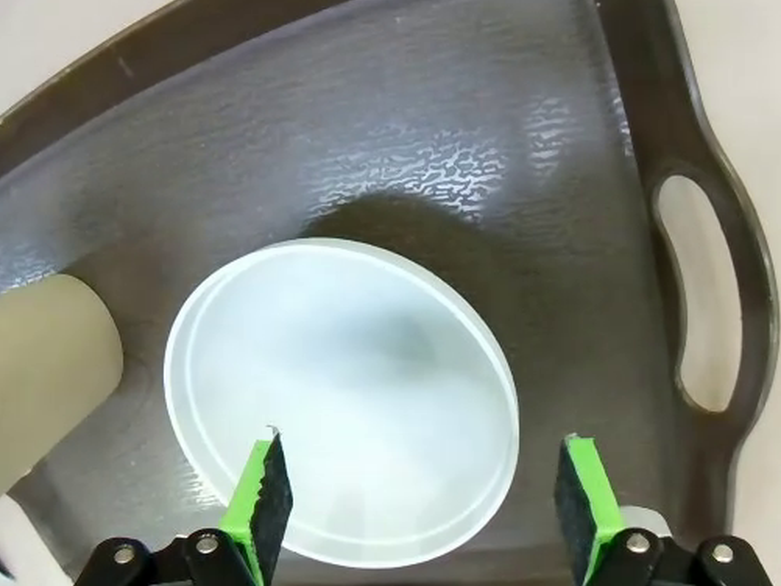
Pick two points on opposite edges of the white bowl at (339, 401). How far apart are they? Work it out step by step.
Physical span: about 11.1 cm
Opposite edges: (194, 291), (496, 509)
Apparent span = sqrt((496 - 194)^2 + (509 - 291)^2) = 372 px
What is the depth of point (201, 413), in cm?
18.5
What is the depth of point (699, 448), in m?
0.192
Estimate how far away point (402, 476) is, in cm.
20.6
